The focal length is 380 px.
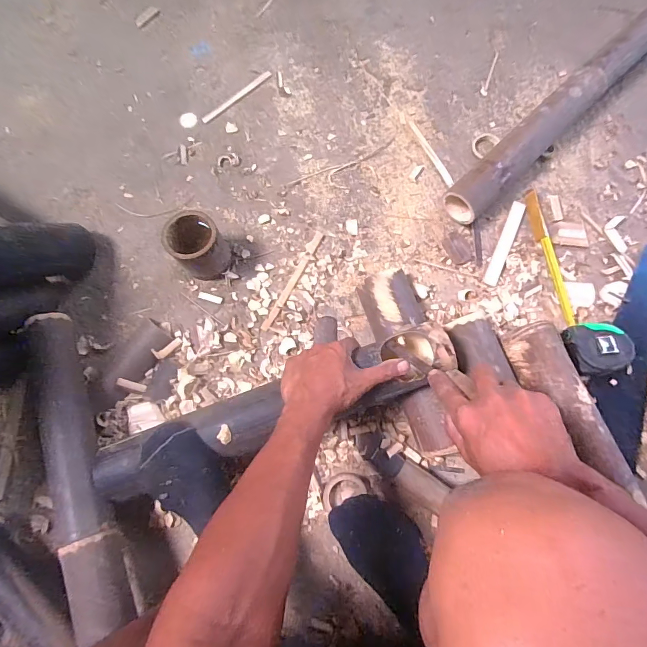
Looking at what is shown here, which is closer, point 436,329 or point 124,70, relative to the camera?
point 436,329

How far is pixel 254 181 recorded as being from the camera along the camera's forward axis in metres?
0.69

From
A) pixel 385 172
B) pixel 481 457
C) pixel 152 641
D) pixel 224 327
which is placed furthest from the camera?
pixel 385 172

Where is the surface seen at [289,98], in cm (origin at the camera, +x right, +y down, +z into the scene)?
(-6.4, -42.1, 71.8)

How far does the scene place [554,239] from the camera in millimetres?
653

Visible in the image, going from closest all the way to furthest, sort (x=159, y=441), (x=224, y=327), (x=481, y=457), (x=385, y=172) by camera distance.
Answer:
(x=481, y=457), (x=159, y=441), (x=224, y=327), (x=385, y=172)

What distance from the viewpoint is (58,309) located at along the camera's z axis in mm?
612

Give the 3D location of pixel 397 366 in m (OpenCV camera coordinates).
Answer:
(0.093, 0.054, 0.480)

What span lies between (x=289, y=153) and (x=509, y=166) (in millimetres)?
373

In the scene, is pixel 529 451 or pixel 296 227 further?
pixel 296 227

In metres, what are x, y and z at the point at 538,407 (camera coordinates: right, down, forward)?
(0.181, 0.070, 0.322)

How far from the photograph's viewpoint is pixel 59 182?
27.11 inches

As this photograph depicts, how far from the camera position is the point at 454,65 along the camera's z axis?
732 mm

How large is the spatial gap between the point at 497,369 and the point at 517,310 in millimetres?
148

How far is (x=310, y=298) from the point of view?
63.0cm

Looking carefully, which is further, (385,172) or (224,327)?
(385,172)

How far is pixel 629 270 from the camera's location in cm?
63.4

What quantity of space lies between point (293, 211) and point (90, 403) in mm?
441

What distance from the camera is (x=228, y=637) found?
249 mm

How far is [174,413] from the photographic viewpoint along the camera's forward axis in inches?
23.25

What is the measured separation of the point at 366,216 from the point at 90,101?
0.56m

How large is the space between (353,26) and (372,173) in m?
0.33

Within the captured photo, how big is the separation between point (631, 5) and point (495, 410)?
37.05 inches
